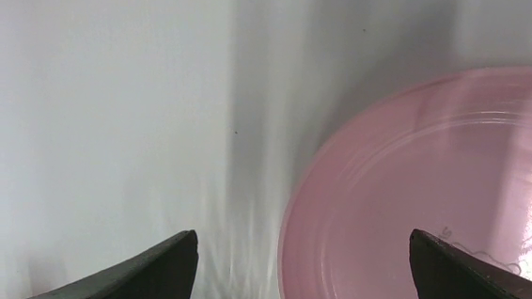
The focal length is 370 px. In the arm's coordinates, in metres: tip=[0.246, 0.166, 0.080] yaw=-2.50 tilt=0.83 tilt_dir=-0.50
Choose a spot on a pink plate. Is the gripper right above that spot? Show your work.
Pink plate: pixel (461, 195)
Where the gripper would land: (347, 212)
Offset right in the image: about 0.056 m
Offset up in the image: about 0.012 m
Image right, in the arm's axes = (cos(yaw), sin(yaw)) = (cos(-2.50), sin(-2.50)) = (-0.801, -0.598)
Image up, in the arm's axes = (-sin(yaw), cos(yaw)) = (0.598, -0.801)
Move = offset right * image right + offset up * image up = 0.056 * (-0.801, -0.598) + 0.012 * (0.598, -0.801) = (-0.038, -0.043) m
Goal = tip + move = (0.246, 0.166) + (-0.038, -0.043) = (0.208, 0.123) m
Distance to move = sqrt((-0.038)^2 + (-0.043)^2) = 0.057 m
Lined up (within 0.02 m)? 0.057 >= 0.02, so no
